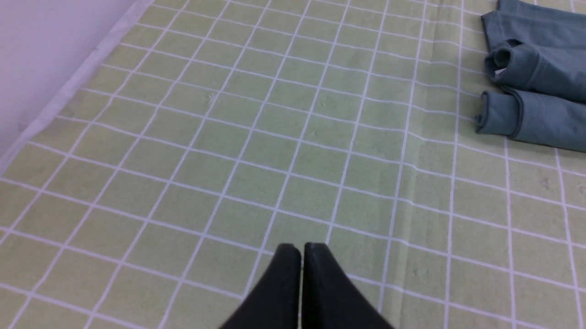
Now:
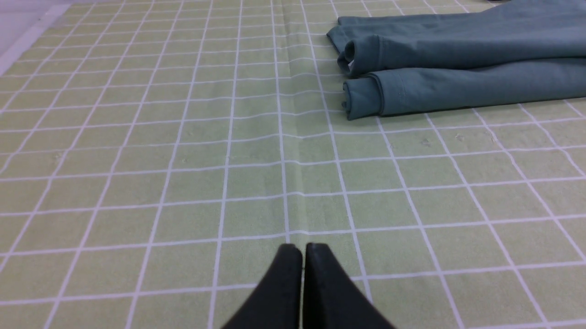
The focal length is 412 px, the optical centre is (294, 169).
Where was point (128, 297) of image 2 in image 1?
[254, 251]
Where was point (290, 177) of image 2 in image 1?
[404, 181]
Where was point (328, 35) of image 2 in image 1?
[483, 19]
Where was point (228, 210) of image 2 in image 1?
[344, 198]
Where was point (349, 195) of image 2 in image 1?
[454, 218]
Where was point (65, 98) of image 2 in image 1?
[219, 30]
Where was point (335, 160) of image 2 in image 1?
[451, 175]
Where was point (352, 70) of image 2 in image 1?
[498, 79]
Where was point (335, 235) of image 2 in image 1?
[431, 254]
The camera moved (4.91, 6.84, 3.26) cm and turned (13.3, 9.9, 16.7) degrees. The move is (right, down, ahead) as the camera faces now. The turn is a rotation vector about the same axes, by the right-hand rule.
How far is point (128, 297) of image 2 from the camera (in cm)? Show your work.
Match in image 1: (254, 251)
Lens distortion: small
With the camera's turn undone = (254, 251) rotated by (-13.3, -9.9, -16.7) degrees = (218, 380)
Shift in x = 218 − 128 = 90 px
Pixels from centre = 218 − 294 = -76 px
Depth = (focal length × move right − pixels from centre × move ahead) / shift = (412 × 4.91 − (-76) × 3.26) / 90 = (2022.92 − (-247.76)) / 90 = 2270.68 / 90 = 25.2 cm
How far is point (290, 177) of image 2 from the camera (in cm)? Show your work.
Match in image 1: (404, 181)
Lens distortion: small
With the camera's turn undone = (404, 181) rotated by (-13.3, -9.9, -16.7) degrees = (346, 254)
Shift in y = 254 − 177 = 77 px
Pixels from centre = 254 − 169 = 85 px
Depth = (focal length × move down − pixels from centre × move ahead) / shift = (412 × 6.84 − 85 × 3.26) / 77 = (2818.08 − 277.1) / 77 = 2540.98 / 77 = 33.0 cm
